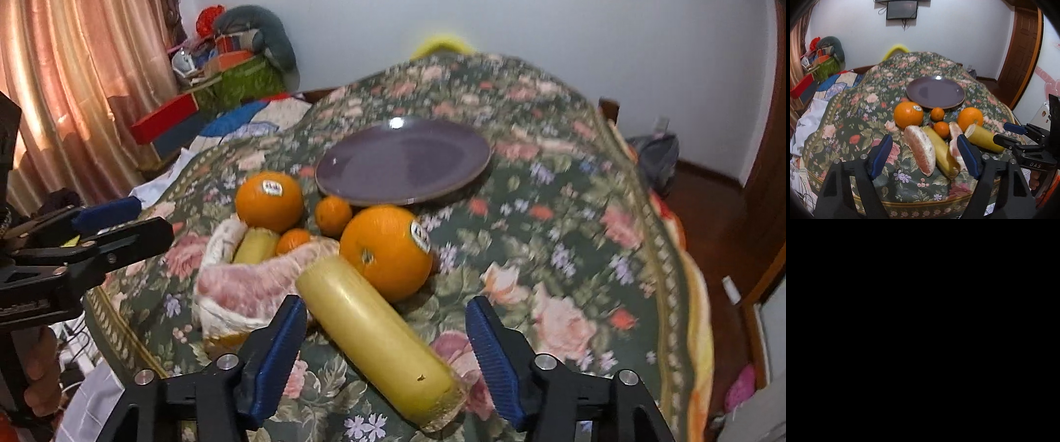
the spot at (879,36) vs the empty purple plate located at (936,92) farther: The spot at (879,36)
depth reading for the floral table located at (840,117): 248 mm
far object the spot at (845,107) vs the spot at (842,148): The spot at (845,107)
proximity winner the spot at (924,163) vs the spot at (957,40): The spot at (924,163)
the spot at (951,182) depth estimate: 139 mm
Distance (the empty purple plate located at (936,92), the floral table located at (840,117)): 332 mm
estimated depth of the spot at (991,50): 1485 mm
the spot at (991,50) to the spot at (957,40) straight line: 817 mm
